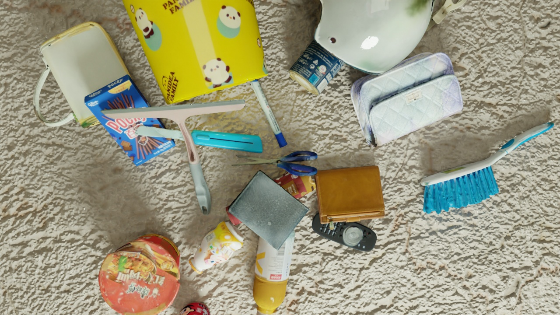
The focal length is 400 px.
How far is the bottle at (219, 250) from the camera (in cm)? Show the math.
Endpoints: (192, 268), (237, 229)
Physical span ≈ 11.4 cm
Span in the image = √((237 − 192)² + (268 − 229)²) = 60 px
Distance from the camera = focal length × physical span / span in the image = 400 × 11.4 / 60 = 76.0 cm
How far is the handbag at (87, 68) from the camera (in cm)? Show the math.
Endpoints: (84, 22), (84, 128)
Physical span ≈ 19.0 cm
Span in the image = 128 − 22 = 106 px
Distance from the camera = focal length × physical span / span in the image = 400 × 19.0 / 106 = 71.7 cm
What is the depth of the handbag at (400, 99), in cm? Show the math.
Endpoints: (357, 119), (457, 78)
Physical span ≈ 20.7 cm
Span in the image = √((457 − 357)² + (119 − 78)²) = 108 px
Distance from the camera = focal length × physical span / span in the image = 400 × 20.7 / 108 = 76.7 cm
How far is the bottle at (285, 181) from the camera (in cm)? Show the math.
Endpoints: (227, 214), (313, 176)
Physical span ≈ 18.1 cm
Span in the image = √((313 − 227)² + (214 − 176)²) = 94 px
Distance from the camera = focal length × physical span / span in the image = 400 × 18.1 / 94 = 77.0 cm
